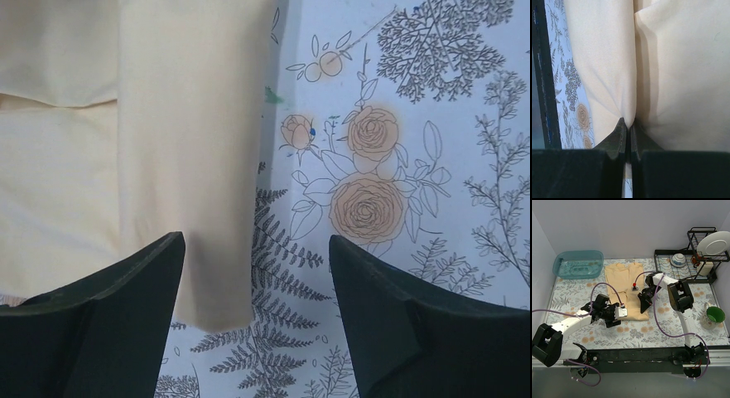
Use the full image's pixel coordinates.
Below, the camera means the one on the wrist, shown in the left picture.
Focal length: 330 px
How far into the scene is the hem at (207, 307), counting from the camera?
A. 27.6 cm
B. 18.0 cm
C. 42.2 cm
B
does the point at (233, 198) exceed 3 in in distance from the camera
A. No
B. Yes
B
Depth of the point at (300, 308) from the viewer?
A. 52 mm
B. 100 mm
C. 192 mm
C
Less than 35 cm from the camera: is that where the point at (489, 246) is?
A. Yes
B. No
A
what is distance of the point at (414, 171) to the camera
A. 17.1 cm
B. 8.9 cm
A
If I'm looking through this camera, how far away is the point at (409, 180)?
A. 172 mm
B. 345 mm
A
